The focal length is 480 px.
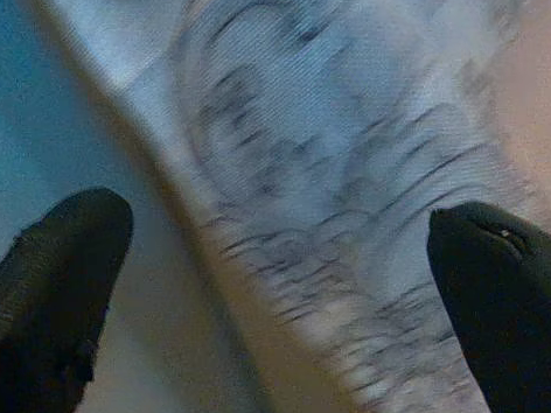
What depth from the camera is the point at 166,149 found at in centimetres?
16.2

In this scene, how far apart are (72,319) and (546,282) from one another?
70mm

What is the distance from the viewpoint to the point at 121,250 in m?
0.10

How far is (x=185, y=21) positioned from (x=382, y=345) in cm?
13.5

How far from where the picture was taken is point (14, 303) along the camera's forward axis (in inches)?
2.40

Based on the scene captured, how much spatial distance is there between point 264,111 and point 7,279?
0.10 meters

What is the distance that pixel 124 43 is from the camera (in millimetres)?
147

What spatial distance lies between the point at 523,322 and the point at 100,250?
2.71 inches

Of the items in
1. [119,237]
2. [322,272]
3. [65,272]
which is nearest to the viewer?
[65,272]

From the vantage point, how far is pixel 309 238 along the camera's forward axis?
16.6cm

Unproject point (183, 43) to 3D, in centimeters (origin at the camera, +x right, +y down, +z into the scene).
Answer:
(-2.9, -5.1, 14.5)

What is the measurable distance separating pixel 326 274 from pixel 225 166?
53 millimetres

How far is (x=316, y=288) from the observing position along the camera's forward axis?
0.573 feet

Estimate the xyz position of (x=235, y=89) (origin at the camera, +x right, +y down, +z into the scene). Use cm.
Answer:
(-1.3, -3.7, 14.7)

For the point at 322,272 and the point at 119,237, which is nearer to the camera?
the point at 119,237

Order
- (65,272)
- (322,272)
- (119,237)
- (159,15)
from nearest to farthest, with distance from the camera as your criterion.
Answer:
(65,272)
(119,237)
(159,15)
(322,272)

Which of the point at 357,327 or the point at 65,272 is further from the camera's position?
the point at 357,327

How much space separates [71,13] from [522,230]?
0.14 metres

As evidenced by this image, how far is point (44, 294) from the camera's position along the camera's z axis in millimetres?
64

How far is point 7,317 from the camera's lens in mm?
59

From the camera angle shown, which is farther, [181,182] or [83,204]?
[181,182]

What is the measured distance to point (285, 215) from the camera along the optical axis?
16.1cm

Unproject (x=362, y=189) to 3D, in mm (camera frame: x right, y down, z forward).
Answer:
(28, -6, 157)
